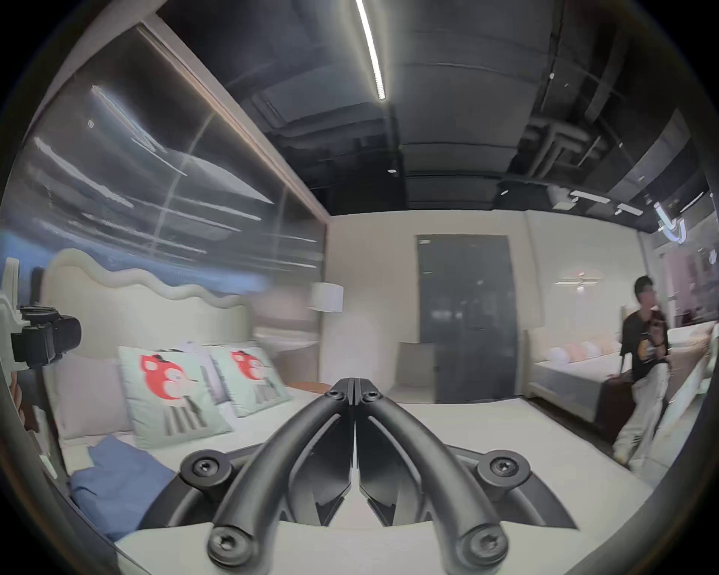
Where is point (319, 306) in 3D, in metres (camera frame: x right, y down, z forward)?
(-0.437, 0.206, 2.292)

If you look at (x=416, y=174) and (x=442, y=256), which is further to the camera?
(x=442, y=256)

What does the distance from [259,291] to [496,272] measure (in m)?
2.939

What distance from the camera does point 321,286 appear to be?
7.500 feet

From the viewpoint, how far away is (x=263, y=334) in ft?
5.842

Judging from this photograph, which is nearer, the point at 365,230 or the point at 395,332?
the point at 395,332

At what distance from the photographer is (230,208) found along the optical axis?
142.8cm

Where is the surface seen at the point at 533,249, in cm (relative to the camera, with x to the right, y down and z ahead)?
(261.0, -57.0, 248.4)

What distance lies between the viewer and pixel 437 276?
2805mm

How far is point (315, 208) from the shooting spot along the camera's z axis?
9.576ft

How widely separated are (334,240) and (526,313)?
307.4 cm

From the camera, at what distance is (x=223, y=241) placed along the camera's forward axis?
1.377 meters

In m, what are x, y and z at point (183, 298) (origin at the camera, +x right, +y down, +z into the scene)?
(-1.044, 0.065, 0.989)

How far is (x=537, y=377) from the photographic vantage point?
187.0 cm

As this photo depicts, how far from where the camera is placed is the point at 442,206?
2894 mm

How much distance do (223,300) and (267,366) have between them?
0.585m

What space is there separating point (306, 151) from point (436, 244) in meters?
2.591

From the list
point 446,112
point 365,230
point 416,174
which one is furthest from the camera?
point 365,230

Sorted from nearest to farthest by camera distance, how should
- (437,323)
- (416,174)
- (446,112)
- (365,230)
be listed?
(446,112) < (416,174) < (437,323) < (365,230)

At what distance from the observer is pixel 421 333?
2.707 meters

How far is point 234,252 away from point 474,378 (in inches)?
120.45

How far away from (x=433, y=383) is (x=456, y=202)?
2.483 metres
